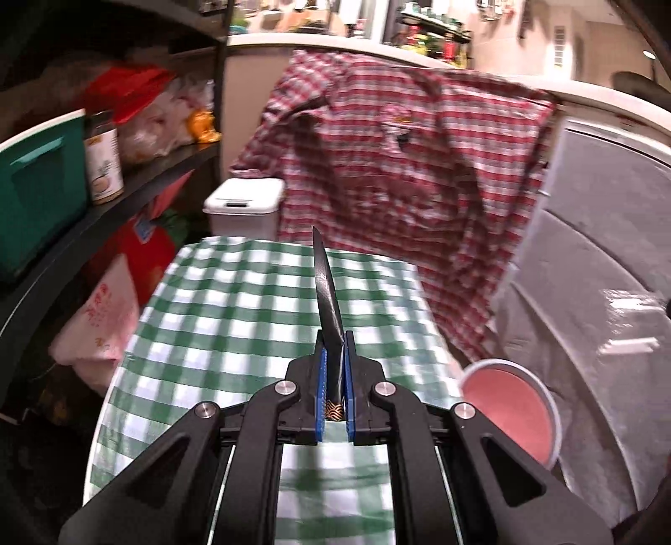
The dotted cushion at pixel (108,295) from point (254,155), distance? dotted cushion not found
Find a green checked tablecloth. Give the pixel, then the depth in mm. (218,310), 358 mm
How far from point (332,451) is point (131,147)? about 638 mm
